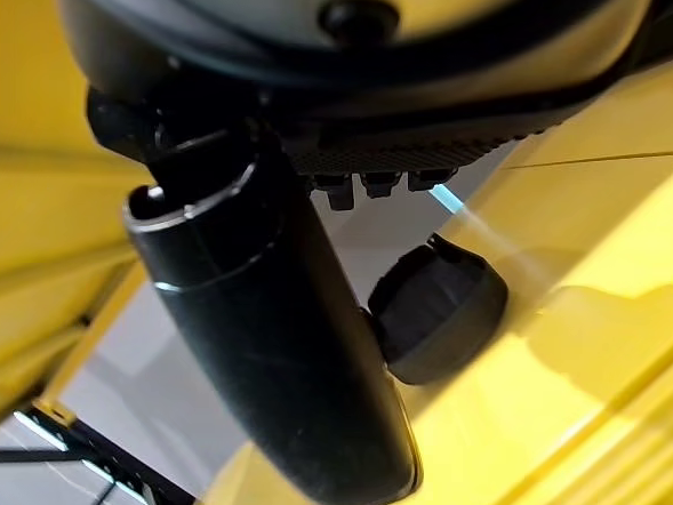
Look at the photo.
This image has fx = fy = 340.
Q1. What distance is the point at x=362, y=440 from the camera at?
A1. 7.9 centimeters

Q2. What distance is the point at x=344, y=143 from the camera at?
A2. 6.8 centimeters

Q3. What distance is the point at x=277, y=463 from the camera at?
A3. 8.0 centimeters

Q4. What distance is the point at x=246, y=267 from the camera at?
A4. 6.2 centimeters

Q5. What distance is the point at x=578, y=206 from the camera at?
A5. 30.9 centimeters

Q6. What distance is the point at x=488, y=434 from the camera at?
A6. 22.3 centimeters

